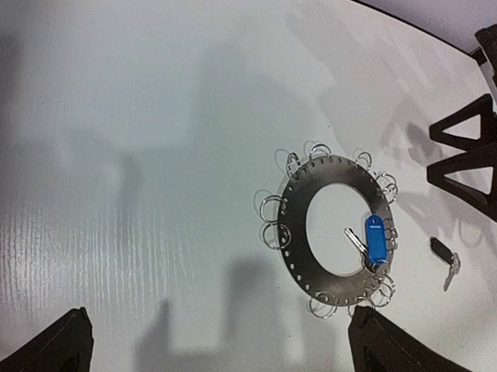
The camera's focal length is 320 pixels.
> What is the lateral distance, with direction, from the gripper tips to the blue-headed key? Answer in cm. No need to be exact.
right 15
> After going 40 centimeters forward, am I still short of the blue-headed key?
No
